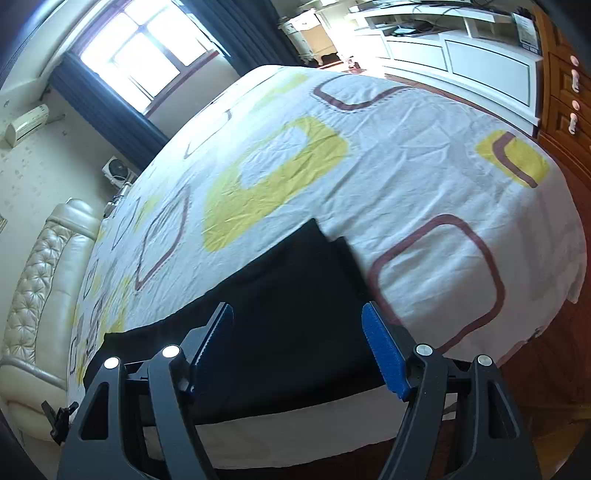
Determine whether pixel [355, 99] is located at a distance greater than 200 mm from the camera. yep
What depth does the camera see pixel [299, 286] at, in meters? The camera is separated from pixel [299, 286] by 0.185 m.
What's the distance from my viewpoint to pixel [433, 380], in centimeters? In camera coordinates, pixel [433, 380] has a depth of 5.6 cm.
